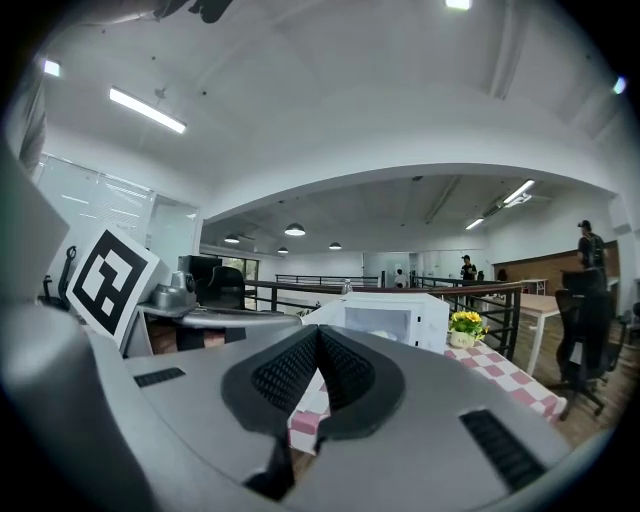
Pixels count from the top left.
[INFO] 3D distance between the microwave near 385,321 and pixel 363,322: 13 cm
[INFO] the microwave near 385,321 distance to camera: 78 cm
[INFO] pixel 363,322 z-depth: 83 cm
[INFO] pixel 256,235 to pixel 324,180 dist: 474 cm
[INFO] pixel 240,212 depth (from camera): 248 cm
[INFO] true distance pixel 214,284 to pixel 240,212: 185 cm
